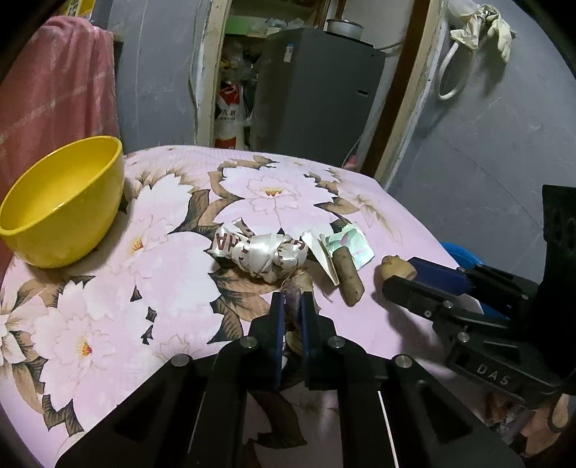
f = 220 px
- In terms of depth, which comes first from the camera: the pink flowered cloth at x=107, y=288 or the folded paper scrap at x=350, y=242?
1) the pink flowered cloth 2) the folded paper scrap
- 1
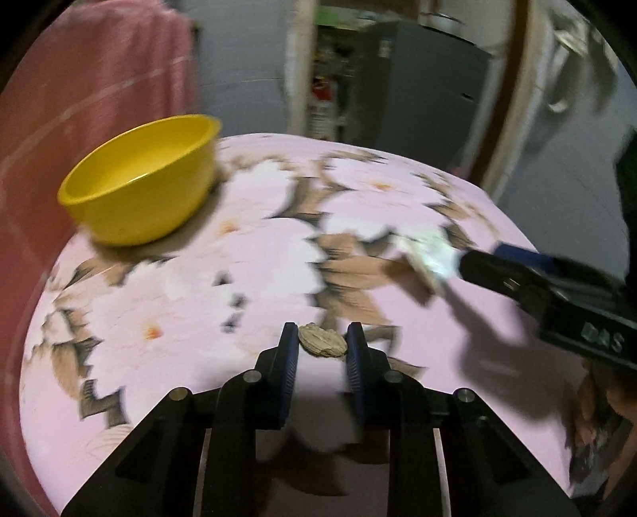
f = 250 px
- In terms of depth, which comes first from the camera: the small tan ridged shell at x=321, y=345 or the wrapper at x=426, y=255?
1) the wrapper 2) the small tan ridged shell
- 2
